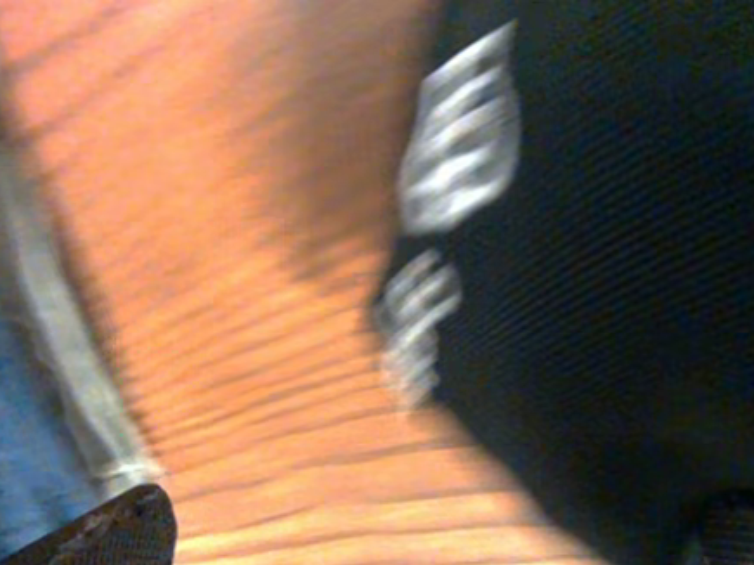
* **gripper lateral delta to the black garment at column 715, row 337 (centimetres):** right by 4.5
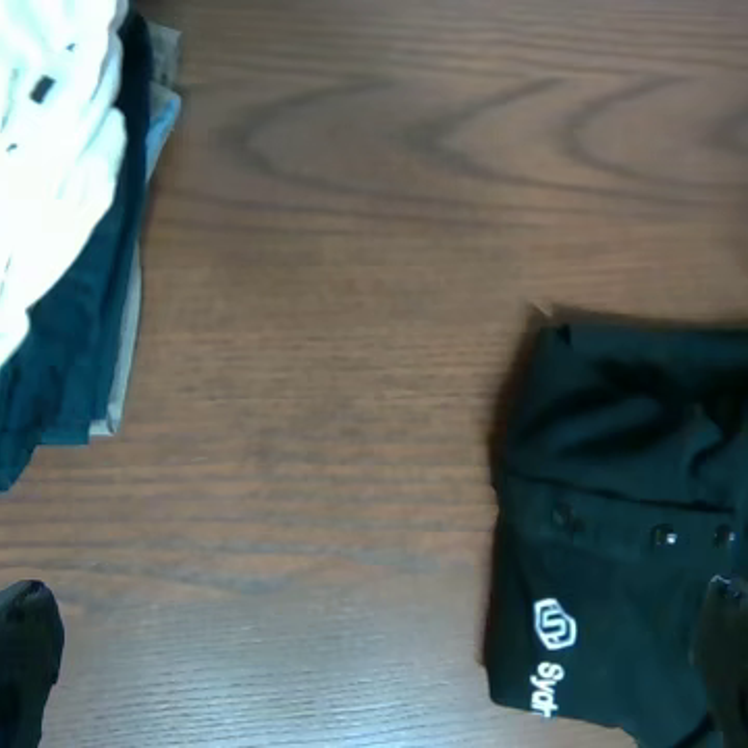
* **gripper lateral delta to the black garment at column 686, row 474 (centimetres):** right by 16.3
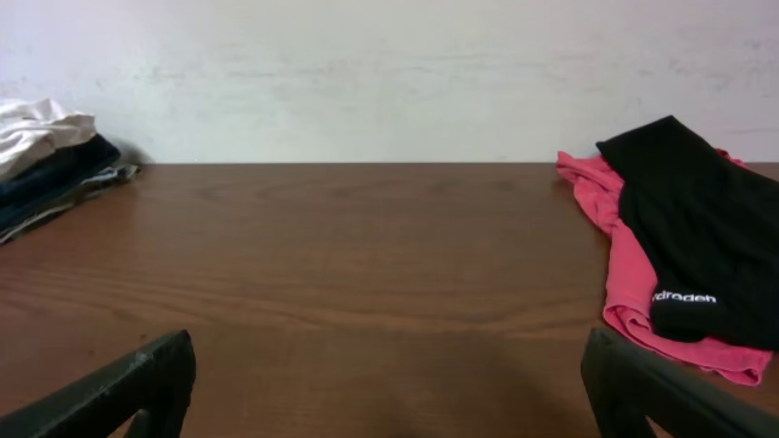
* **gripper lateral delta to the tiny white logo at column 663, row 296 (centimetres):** right by 22.9
